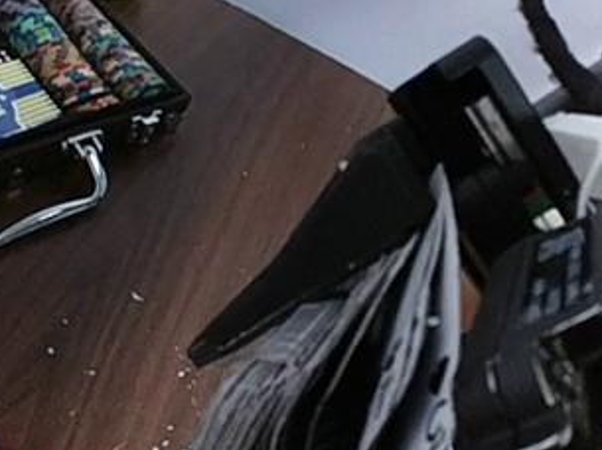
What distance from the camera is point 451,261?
0.116m

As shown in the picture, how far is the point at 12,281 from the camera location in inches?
14.25

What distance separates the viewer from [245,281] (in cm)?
44.0

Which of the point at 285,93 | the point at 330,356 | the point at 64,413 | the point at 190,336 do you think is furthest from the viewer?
the point at 285,93

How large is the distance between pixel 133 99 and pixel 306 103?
20.1 cm

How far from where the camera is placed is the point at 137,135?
464 millimetres

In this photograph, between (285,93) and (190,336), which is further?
(285,93)

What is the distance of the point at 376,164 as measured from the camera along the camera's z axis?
0.446 feet

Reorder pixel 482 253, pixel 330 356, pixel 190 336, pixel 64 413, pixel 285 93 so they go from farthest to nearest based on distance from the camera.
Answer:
pixel 285 93, pixel 190 336, pixel 64 413, pixel 482 253, pixel 330 356

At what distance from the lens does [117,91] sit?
17.85 inches

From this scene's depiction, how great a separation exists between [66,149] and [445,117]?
327mm

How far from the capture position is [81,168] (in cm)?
43.8

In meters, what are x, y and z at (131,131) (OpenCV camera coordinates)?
(-0.120, -0.064, 0.454)

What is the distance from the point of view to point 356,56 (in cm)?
72.6

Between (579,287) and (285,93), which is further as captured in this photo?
(285,93)

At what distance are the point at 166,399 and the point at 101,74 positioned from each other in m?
0.238

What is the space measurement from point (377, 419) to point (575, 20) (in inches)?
25.66

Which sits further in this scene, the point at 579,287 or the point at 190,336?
the point at 190,336

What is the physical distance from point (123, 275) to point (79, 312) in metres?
0.041

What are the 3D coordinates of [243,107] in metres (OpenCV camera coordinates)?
(-0.050, -0.100, 0.565)

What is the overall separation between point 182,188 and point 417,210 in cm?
35.6

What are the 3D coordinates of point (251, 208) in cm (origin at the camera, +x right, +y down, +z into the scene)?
(-3.6, -1.2, 48.7)

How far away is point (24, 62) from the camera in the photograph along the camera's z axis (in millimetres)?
442
